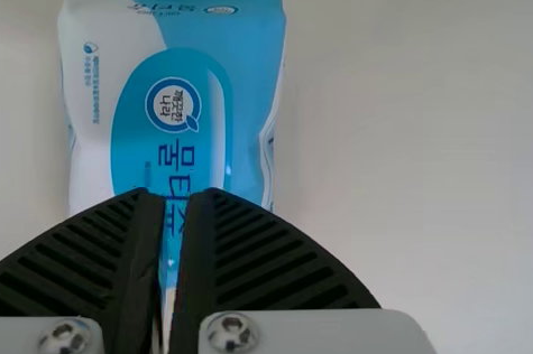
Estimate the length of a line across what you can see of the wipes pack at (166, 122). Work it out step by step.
Actual size ≈ 7.5 cm
Endpoints: (68, 122), (273, 124)
Apparent size = √((273 - 68)² + (124 - 122)²) = 205 px
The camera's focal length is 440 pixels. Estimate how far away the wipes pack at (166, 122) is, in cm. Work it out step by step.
Distance from the camera = focal length · actual size / apparent size = 440 · 7.5 / 205 = 16.1 cm
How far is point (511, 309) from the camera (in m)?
0.240
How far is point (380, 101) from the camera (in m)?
0.206
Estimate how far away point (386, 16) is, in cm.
19.6
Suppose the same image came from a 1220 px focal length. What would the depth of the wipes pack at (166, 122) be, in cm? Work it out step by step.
Distance from the camera = focal length · actual size / apparent size = 1220 · 7.5 / 205 = 44.6 cm
